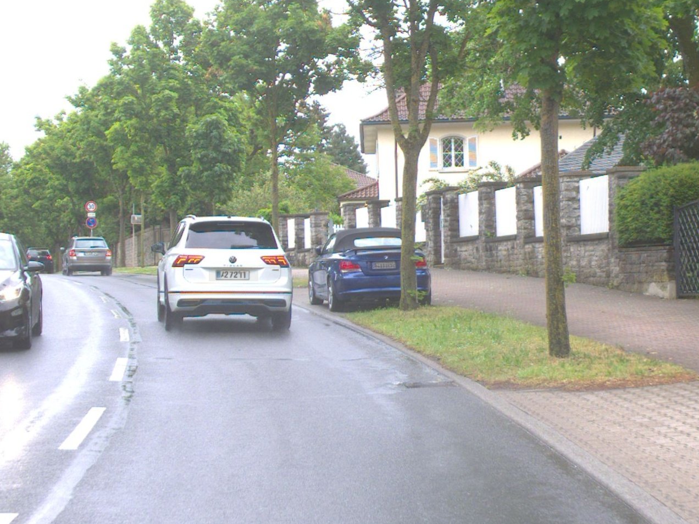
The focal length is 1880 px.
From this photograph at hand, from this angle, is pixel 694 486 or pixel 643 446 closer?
pixel 694 486

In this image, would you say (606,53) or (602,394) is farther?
(606,53)

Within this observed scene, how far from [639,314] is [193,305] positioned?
6.11 meters

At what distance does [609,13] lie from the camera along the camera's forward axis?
59.1 ft

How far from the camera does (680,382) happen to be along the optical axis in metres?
16.3

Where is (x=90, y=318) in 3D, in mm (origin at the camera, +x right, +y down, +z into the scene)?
(-3884, 843, 28292)

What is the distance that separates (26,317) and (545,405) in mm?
9976

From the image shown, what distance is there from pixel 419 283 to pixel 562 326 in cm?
615

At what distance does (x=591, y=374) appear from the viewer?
17003mm

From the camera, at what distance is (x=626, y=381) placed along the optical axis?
16.7 m

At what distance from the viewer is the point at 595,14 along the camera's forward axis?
59.9ft

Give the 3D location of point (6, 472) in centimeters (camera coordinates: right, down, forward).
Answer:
(-207, 127, 1141)

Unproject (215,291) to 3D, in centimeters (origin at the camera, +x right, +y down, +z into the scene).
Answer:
(-185, 41, 2591)

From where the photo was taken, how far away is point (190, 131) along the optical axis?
66740 mm

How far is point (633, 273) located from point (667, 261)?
212cm

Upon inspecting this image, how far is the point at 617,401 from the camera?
607 inches

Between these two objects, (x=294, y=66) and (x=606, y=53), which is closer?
(x=606, y=53)

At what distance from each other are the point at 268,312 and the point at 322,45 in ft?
62.8

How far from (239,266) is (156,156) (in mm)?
52298

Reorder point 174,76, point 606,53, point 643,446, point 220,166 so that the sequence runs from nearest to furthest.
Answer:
point 643,446 → point 606,53 → point 220,166 → point 174,76

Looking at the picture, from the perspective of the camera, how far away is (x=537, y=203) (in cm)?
4046

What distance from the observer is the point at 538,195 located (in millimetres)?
40330

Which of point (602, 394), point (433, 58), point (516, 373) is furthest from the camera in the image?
point (433, 58)
